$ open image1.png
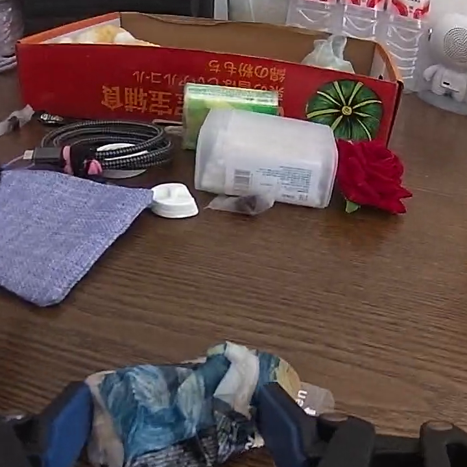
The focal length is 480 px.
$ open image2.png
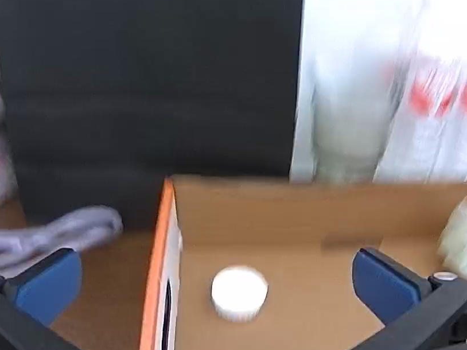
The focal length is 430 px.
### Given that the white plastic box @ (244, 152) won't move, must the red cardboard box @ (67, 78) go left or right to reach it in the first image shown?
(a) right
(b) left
a

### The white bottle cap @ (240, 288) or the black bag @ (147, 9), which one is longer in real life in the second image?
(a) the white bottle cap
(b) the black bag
b

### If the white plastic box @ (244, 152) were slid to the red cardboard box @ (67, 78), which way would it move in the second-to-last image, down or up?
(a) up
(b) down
a

